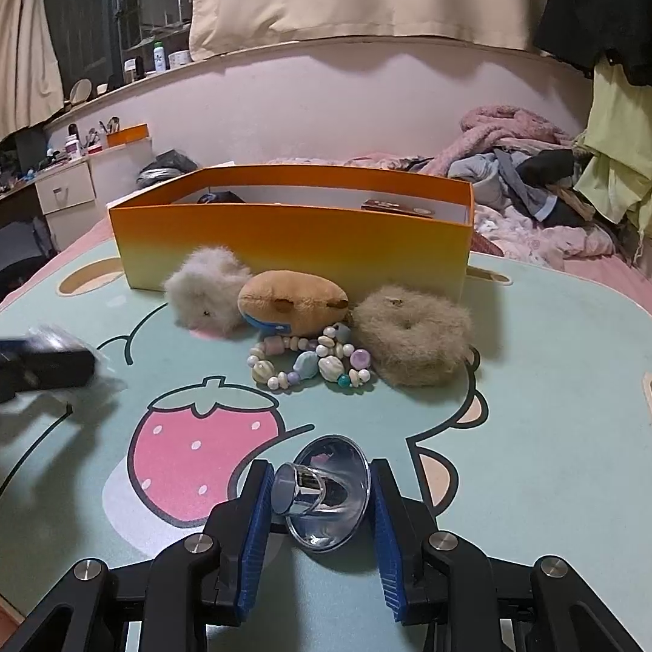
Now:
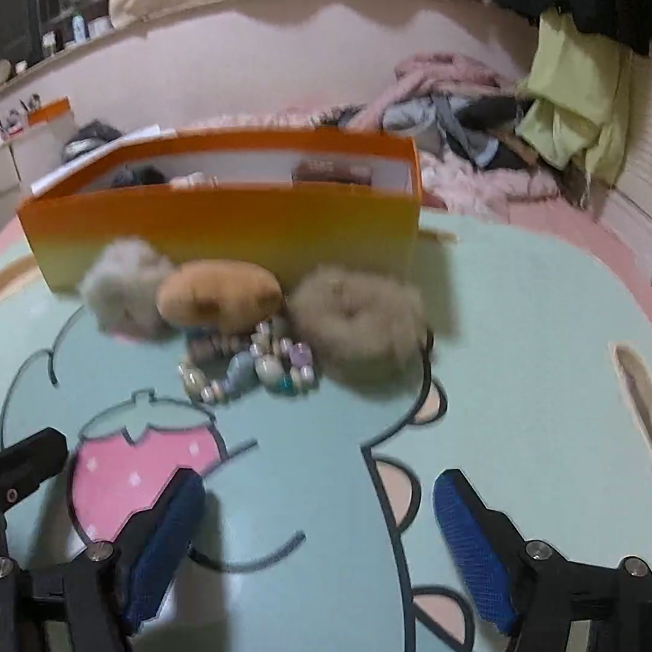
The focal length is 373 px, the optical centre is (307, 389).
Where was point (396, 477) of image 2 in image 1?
[436, 468]
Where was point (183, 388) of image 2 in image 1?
[252, 376]
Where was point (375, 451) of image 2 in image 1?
[419, 445]
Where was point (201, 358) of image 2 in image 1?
[271, 352]
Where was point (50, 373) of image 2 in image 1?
[126, 355]
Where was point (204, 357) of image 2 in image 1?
[274, 351]
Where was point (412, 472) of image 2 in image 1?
[451, 465]
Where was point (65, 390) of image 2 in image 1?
[139, 369]
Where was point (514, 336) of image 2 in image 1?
[555, 364]
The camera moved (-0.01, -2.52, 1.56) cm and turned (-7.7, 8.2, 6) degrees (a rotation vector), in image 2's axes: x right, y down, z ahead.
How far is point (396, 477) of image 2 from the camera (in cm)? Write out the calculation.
Match in image 1: (436, 468)
Lens distortion: too large to triangulate
Depth by eye ≈ 13.4 cm
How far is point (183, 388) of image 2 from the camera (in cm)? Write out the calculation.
Match in image 1: (252, 376)
Lens distortion: small
Without the rotation = (252, 376) rotated by (7.7, -8.2, -6) degrees = (191, 333)
Parallax in y = 333 − 388 = -55 px
Pixels from centre = 333 − 389 = -56 px
Depth = (focal length × move down − pixels from centre × move ahead) ÷ parallax = (373 × (-2.52) − (-56) × 1.56) ÷ (-55) = (-939.96 − (-87.36)) ÷ (-55) = -852.6 ÷ (-55) = 15.5 cm
